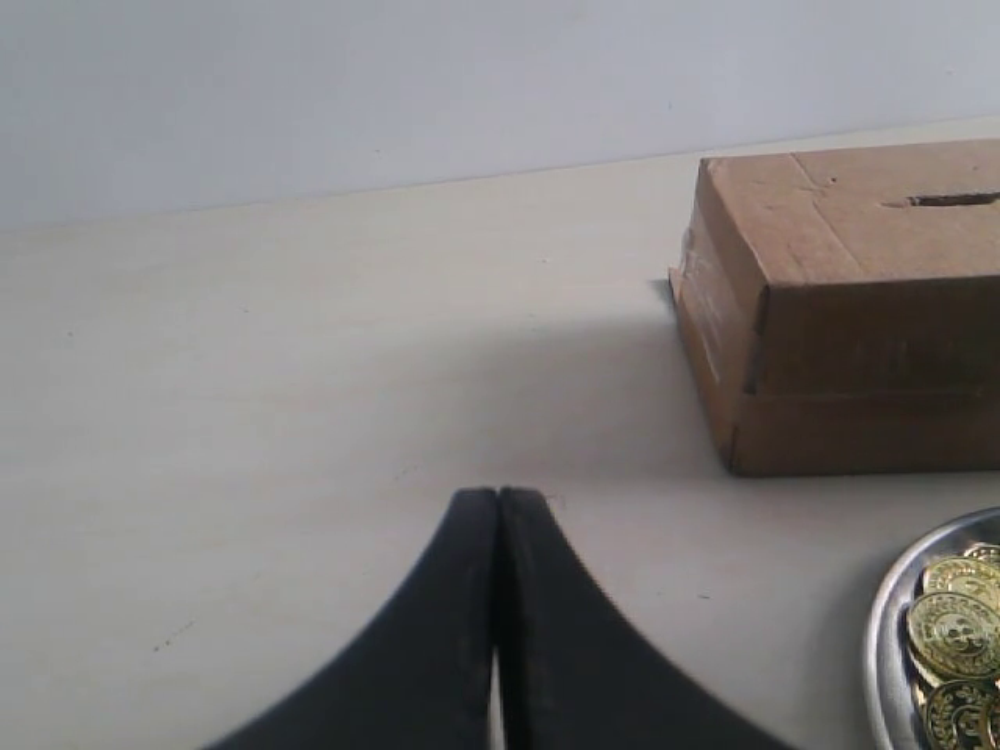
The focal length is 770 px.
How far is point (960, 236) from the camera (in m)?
0.32
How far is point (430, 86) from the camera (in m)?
0.63
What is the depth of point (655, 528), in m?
0.34
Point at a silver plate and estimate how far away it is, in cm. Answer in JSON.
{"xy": [894, 714], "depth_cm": 25.2}
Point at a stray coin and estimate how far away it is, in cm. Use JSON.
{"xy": [971, 577], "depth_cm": 28.8}
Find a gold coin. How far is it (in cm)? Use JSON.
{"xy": [953, 628], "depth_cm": 27.2}
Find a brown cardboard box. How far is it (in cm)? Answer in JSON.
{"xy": [835, 280], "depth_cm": 29.9}
